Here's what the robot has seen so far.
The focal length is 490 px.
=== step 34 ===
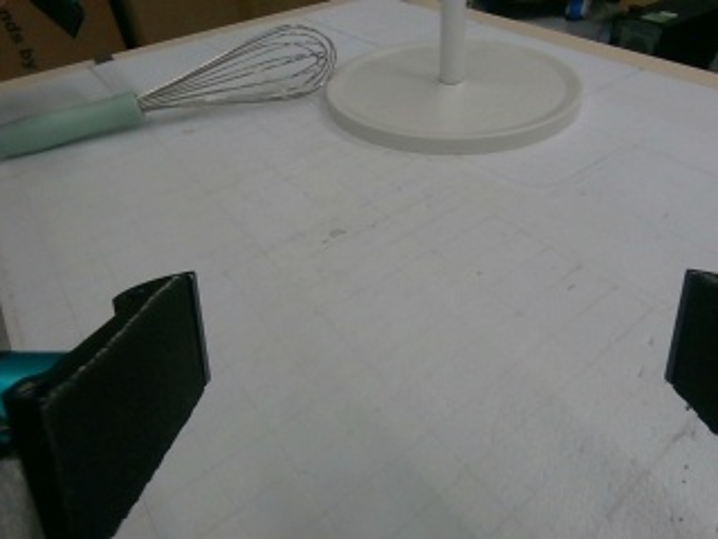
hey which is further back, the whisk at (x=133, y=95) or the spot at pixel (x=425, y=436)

The whisk at (x=133, y=95).

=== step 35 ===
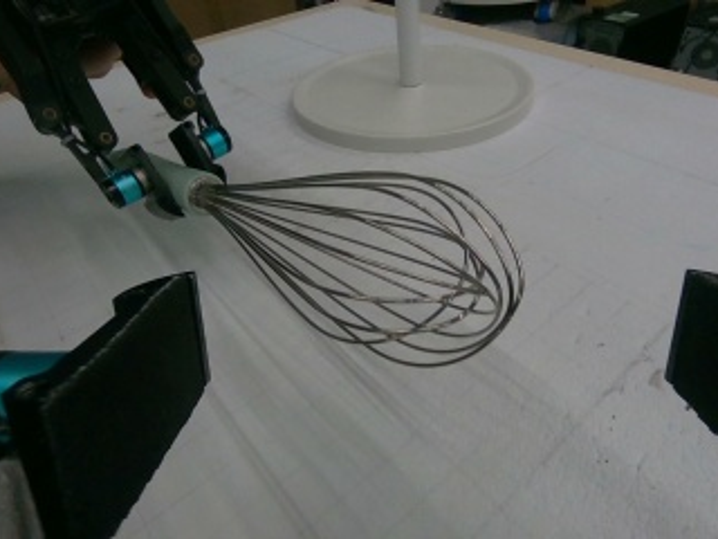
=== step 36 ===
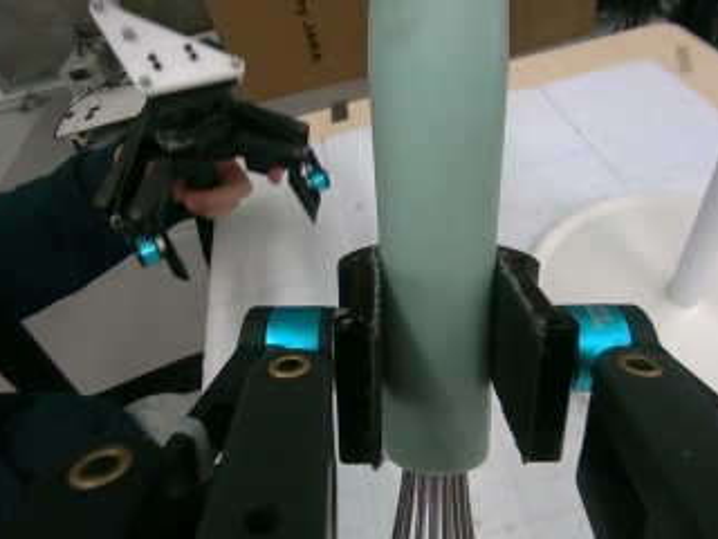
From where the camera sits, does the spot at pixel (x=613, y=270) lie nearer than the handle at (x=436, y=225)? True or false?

False.

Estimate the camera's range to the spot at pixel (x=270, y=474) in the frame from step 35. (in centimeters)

About 18.1 centimetres.

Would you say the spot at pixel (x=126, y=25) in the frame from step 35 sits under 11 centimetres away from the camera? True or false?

False.

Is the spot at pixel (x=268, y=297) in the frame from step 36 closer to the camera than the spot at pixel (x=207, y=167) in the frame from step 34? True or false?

False.

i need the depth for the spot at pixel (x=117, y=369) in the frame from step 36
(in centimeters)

About 120.5 centimetres.

